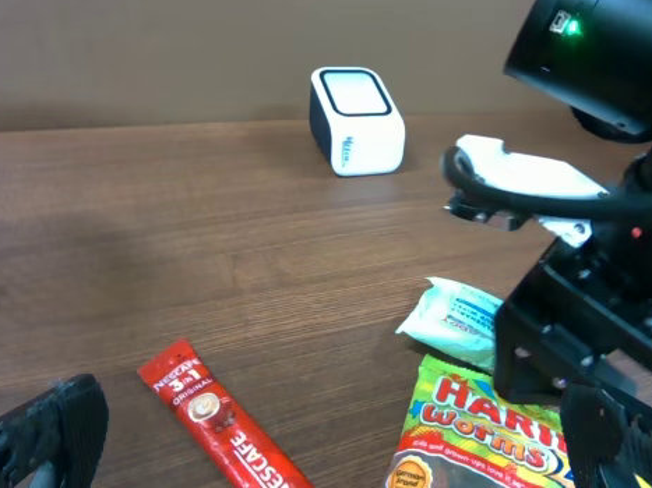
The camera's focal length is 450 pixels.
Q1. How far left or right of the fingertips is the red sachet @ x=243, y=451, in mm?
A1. 50 millimeters to the left

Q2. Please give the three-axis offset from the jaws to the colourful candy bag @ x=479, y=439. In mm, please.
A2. 75 millimeters to the right, 130 millimeters down, 97 millimeters forward

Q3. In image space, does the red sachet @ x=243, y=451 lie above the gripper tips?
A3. No

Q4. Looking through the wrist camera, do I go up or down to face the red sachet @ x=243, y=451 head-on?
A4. Down

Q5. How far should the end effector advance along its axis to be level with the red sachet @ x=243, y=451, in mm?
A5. About 95 millimeters

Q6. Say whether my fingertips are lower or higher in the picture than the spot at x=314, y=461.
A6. Higher

